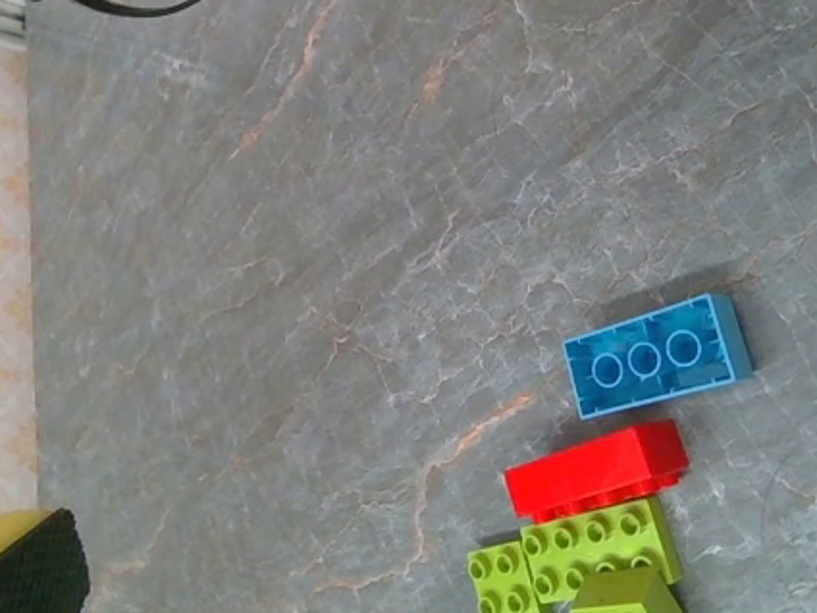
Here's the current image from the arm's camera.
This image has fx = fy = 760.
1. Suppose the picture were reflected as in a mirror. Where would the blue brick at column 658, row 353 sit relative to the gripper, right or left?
left
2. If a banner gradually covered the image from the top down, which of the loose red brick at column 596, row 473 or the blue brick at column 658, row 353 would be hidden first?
the blue brick
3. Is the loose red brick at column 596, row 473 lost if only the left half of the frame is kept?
yes
